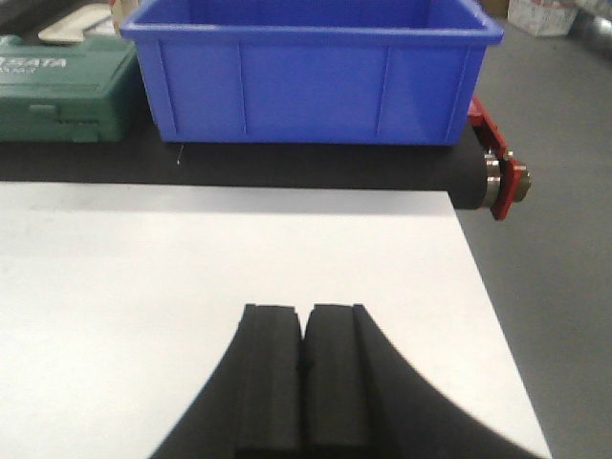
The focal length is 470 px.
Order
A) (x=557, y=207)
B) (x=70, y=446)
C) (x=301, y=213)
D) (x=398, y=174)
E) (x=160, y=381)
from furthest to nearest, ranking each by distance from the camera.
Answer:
1. (x=557, y=207)
2. (x=398, y=174)
3. (x=301, y=213)
4. (x=160, y=381)
5. (x=70, y=446)

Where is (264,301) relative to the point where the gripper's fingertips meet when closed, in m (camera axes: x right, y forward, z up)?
(-0.046, 0.396, -0.065)

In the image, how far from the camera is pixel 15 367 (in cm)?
44.8

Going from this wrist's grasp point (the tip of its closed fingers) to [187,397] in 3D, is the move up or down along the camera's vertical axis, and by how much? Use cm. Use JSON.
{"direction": "down", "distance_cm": 13.4}

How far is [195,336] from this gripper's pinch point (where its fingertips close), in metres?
0.387

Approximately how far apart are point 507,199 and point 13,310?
2.093 ft

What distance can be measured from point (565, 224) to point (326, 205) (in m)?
1.470

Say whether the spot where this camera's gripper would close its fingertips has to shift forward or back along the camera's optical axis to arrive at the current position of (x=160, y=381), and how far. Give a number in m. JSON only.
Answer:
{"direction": "forward", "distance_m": 0.319}

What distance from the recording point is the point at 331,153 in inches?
27.55

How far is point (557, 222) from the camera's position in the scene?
1.794 metres

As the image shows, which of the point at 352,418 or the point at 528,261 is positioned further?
the point at 528,261

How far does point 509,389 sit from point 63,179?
0.626 meters

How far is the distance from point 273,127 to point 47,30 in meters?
0.700

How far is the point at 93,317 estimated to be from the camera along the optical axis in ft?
1.628

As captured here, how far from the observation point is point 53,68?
2.387ft

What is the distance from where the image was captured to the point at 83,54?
77.4 cm

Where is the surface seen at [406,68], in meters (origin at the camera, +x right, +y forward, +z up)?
(0.132, 0.625, 0.192)

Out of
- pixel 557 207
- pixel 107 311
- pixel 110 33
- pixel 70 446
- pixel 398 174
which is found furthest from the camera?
pixel 557 207

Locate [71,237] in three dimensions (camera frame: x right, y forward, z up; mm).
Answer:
(-293, 593, -29)

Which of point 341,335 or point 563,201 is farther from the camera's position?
point 563,201

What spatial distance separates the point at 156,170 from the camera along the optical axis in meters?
0.683

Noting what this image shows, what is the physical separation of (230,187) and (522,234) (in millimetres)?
1383

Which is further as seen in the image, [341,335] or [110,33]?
[110,33]

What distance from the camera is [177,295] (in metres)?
0.522

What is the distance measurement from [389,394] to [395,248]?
515 mm

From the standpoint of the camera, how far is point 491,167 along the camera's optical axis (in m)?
0.693

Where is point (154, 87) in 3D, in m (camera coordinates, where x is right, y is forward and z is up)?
(-0.206, 0.646, 0.173)
